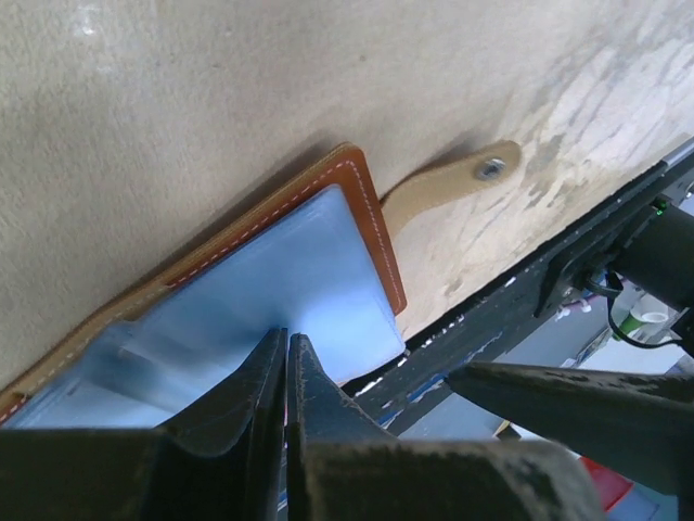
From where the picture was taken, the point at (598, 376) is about 112 mm away.
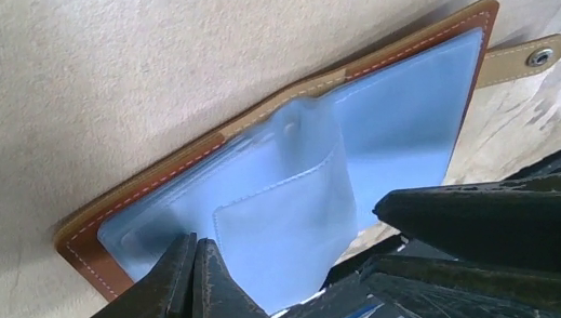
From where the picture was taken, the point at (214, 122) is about 136 mm away.
